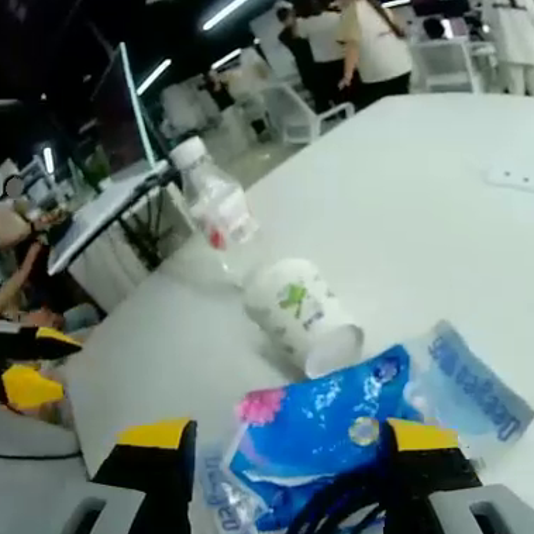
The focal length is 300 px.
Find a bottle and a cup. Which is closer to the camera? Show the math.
Bottle: at (214, 196), depth ≈ 26.9 cm
Cup: at (289, 299), depth ≈ 21.3 cm
Depths: 21.3 < 26.9
Closer: cup
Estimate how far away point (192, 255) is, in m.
0.48
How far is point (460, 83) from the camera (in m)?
1.62
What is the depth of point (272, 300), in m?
0.22
